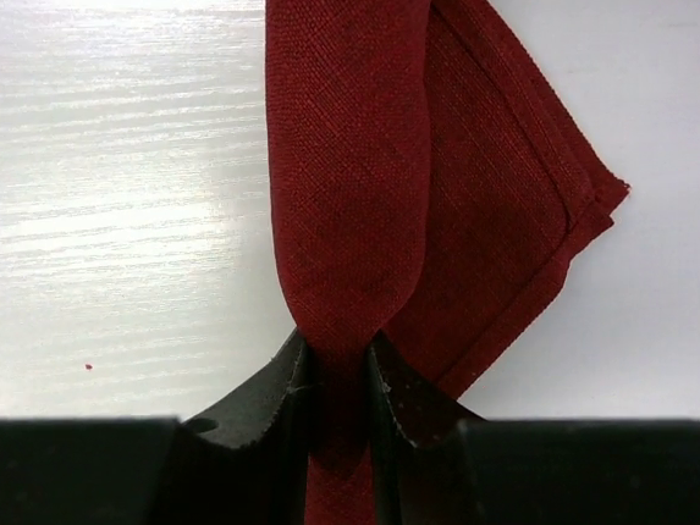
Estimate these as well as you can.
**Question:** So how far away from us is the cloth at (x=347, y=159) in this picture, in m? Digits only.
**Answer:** 0.113

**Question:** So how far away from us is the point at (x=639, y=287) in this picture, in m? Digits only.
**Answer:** 0.170

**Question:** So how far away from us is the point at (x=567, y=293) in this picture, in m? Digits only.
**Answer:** 0.167

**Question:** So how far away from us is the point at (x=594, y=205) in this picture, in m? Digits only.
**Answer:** 0.157

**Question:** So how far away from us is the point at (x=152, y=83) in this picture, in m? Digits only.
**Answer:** 0.132

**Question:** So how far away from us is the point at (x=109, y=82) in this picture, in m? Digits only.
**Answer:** 0.131

